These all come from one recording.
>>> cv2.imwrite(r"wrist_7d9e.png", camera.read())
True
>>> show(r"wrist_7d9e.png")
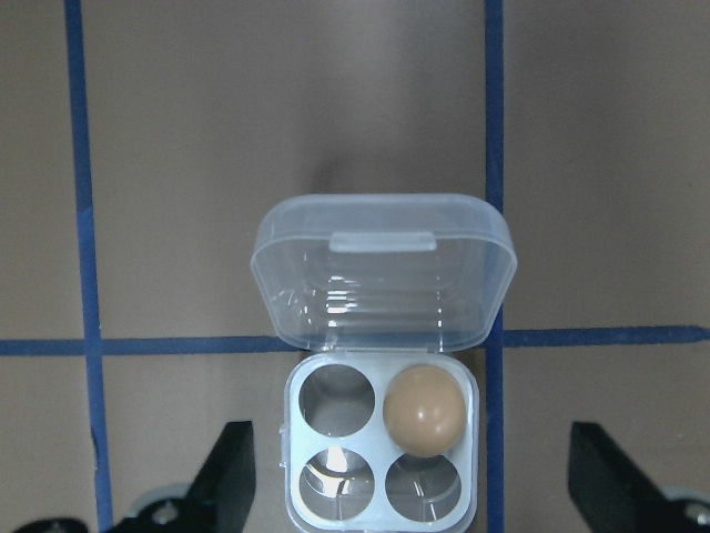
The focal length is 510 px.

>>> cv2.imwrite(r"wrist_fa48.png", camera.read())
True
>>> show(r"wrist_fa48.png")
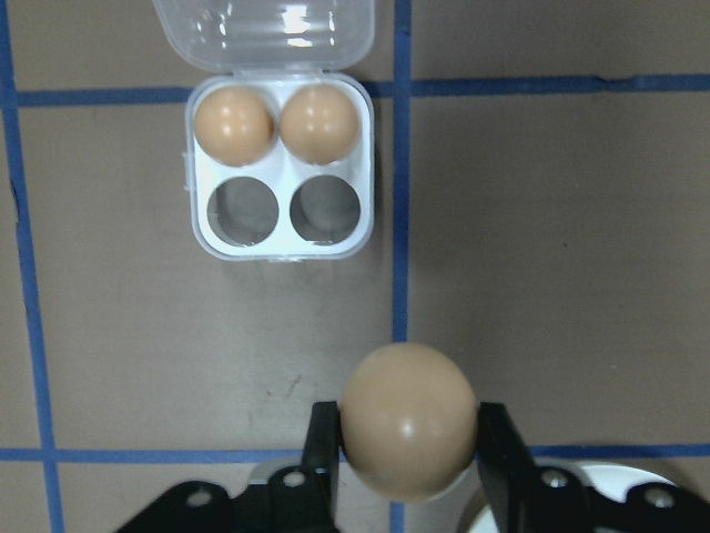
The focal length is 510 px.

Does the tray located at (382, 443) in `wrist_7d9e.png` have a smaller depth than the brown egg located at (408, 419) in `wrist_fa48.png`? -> No.
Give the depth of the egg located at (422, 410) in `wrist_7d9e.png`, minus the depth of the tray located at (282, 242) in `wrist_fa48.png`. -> -4.9 cm.
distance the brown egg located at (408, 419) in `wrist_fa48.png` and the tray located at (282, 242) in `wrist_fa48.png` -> Approx. 17.7 cm.
